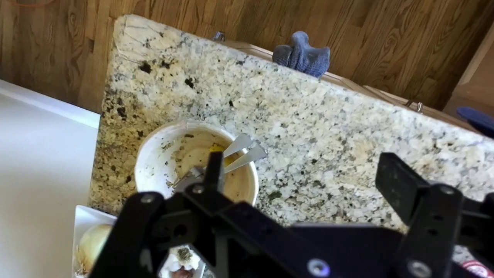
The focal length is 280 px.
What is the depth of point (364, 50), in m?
1.259
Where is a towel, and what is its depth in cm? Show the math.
Location: (302, 58)
Edge pixels: (281, 44), (330, 61)
Apparent size = √((330 − 281)² + (61 − 44)²) = 52 px
True size ≈ 10.5 cm
Distance from the camera = focal length × true size ÷ apparent size = 280 × 10.5 ÷ 52 = 56.5 cm
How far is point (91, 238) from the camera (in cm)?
51.5
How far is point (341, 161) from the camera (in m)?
0.468
